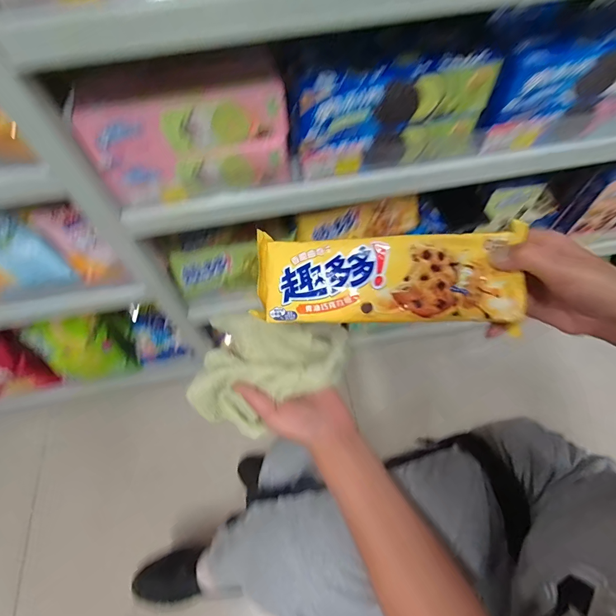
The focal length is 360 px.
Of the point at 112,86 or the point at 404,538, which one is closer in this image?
the point at 404,538

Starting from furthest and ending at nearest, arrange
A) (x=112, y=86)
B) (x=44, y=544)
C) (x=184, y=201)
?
(x=44, y=544)
(x=184, y=201)
(x=112, y=86)

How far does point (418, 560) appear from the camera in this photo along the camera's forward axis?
30.3 cm

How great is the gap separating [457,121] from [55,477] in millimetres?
1200

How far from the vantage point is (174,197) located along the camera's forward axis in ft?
1.45

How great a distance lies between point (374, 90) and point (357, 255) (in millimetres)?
201

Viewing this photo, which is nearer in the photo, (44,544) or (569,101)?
(569,101)

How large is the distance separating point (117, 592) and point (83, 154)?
1.01 m

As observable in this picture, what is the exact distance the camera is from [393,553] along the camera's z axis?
0.31 m

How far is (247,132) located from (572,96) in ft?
1.23

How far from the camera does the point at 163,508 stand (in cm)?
101.6

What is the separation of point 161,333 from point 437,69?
0.72m

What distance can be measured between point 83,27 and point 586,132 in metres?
0.56

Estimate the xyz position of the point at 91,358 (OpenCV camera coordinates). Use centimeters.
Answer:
(-47.2, 11.0, 77.9)

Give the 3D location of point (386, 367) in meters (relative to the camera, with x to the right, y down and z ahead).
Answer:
(0.209, 0.159, 0.953)

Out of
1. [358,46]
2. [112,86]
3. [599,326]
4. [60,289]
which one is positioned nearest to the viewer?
[599,326]

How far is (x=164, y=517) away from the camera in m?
1.01

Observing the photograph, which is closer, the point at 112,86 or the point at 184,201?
the point at 112,86

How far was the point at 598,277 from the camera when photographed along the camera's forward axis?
25.1 centimetres

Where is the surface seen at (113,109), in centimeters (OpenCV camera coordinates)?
(-19.3, -19.7, 35.5)

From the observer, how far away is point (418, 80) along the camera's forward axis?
1.221 ft

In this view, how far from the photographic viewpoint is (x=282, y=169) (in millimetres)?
435

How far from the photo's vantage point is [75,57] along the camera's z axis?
29.5 centimetres
